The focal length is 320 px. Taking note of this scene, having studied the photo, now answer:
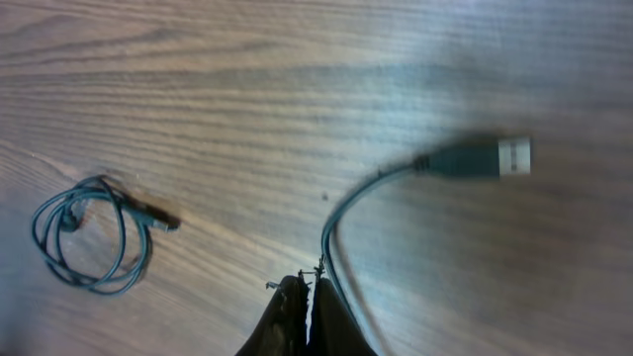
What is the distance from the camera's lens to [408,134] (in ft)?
0.51

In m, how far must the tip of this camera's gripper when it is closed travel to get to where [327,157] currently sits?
0.09

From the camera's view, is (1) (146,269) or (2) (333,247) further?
(1) (146,269)

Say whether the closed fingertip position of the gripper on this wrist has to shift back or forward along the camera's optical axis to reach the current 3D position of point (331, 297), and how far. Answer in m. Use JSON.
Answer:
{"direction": "back", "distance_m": 0.018}

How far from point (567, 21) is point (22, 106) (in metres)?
0.39

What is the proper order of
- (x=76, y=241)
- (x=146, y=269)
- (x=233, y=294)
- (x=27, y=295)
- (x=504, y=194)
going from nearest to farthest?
(x=504, y=194)
(x=233, y=294)
(x=146, y=269)
(x=76, y=241)
(x=27, y=295)

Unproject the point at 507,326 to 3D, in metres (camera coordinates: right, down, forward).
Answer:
(0.097, 0.075, 0.159)

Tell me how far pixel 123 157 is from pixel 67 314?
0.24m

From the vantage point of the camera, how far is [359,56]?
0.15 meters

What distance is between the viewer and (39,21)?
241 mm

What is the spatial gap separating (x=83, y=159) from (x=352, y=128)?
23.4 cm

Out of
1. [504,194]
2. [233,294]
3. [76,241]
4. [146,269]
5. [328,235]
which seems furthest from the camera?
[76,241]

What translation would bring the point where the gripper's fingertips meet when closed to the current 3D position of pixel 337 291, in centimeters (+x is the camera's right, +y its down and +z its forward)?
(1.5, 3.5, 10.0)

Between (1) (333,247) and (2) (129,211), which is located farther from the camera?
(2) (129,211)

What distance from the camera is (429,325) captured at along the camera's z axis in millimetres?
177

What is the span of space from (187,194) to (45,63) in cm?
16.1

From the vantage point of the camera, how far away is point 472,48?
0.14 meters

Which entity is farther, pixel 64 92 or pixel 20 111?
pixel 20 111

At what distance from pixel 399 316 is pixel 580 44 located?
15.4 centimetres

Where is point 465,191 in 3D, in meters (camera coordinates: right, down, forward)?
(0.072, 0.007, 0.151)

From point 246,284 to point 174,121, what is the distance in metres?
0.12

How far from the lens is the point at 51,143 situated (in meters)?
0.28

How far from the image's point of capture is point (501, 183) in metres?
0.14

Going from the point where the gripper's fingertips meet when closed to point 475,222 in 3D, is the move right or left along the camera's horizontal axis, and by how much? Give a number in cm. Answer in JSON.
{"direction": "right", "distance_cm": 7.7}

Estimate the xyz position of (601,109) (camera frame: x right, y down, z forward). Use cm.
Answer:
(11.1, -2.6, 12.3)

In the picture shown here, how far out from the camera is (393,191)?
0.17 m

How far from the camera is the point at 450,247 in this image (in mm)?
160
